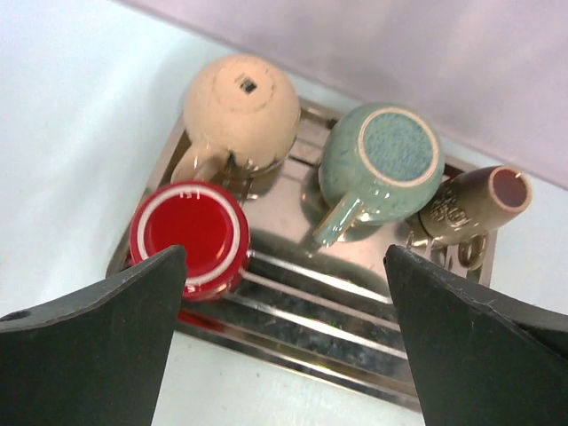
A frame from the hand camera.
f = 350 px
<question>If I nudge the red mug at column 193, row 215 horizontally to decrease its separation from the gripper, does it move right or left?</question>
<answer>Right.</answer>
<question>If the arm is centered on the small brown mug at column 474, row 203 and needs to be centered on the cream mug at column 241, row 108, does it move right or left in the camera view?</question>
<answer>Left.</answer>
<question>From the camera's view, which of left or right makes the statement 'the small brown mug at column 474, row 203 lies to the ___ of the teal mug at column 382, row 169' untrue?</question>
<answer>Left.</answer>
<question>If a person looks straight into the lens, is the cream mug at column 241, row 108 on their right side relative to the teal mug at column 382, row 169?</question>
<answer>Yes.</answer>
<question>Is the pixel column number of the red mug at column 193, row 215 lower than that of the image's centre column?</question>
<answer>Yes.</answer>
